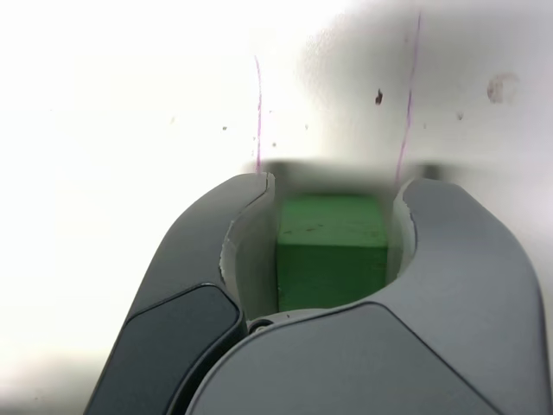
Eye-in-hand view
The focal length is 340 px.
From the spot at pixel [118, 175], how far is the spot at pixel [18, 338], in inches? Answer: About 6.9 inches, straight-line.
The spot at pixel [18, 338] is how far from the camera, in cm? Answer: 24.4 centimetres.
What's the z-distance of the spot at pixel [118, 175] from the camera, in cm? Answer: It's roughly 16.7 centimetres from the lens.
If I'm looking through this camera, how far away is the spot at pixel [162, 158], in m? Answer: That's 0.160 metres.
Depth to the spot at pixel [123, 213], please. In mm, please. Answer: Its depth is about 178 millimetres.
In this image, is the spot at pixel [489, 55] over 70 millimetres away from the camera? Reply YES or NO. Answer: YES
